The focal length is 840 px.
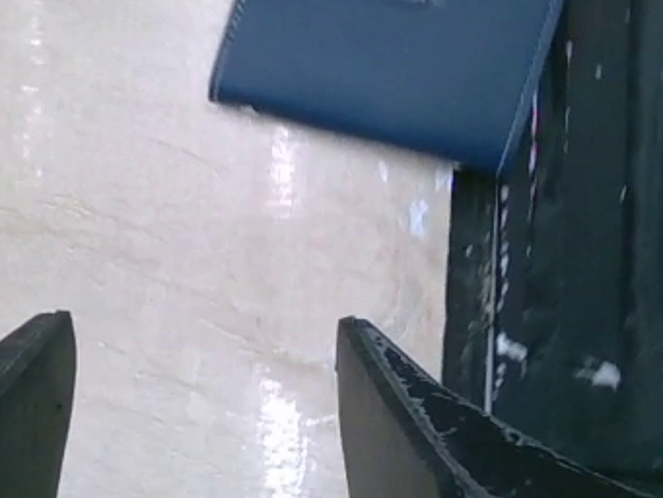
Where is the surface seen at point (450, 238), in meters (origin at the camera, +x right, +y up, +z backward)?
(0.040, 0.004, -0.296)

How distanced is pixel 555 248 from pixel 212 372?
12.6 centimetres

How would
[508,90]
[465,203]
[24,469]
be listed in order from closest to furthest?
[24,469] → [508,90] → [465,203]

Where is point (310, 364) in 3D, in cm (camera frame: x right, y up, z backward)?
(-0.9, -4.1, -30.0)

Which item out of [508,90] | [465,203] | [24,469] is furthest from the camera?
[465,203]

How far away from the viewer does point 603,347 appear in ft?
0.953

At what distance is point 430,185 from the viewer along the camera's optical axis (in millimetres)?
296

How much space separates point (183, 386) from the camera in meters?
0.302

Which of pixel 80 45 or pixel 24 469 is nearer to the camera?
pixel 24 469

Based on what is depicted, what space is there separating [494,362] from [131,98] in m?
0.160

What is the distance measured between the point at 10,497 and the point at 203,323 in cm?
20.8

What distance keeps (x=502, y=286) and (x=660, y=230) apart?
5.4 centimetres

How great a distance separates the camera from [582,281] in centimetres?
29.0

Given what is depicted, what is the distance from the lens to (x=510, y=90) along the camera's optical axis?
0.895 feet

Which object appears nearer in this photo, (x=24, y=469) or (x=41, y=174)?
(x=24, y=469)

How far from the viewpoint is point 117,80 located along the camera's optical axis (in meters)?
0.301

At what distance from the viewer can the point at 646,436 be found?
0.950 ft

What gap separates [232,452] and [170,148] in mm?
112

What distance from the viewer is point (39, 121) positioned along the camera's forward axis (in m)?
0.303

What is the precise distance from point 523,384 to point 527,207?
60 millimetres

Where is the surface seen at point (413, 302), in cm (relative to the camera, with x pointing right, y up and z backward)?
(2.7, -1.8, -29.7)

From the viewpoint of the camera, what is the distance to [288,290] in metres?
0.300
